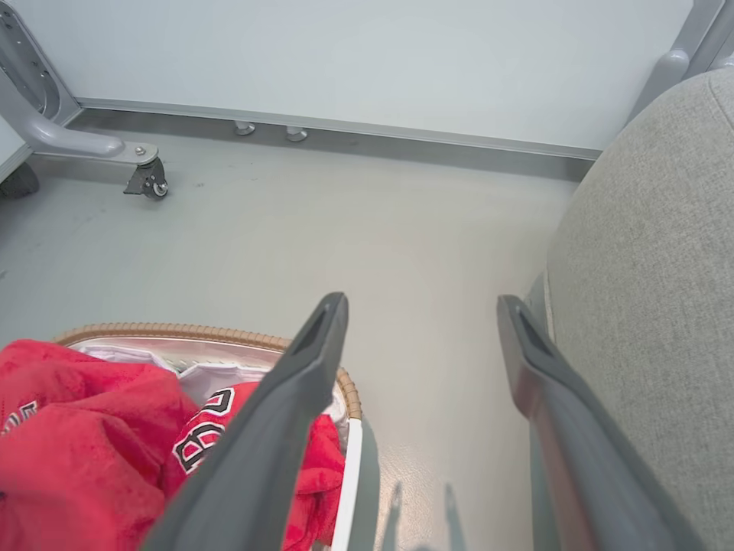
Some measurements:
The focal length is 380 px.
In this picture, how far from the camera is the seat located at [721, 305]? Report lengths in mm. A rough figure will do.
156
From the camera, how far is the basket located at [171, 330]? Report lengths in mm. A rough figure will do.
336
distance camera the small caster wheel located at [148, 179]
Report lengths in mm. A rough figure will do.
607
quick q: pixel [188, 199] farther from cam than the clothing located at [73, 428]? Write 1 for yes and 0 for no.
1
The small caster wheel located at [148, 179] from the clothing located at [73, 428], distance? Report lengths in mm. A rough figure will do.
499
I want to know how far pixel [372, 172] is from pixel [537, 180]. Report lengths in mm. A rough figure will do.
287
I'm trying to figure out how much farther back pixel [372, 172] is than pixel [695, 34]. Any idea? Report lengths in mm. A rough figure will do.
260
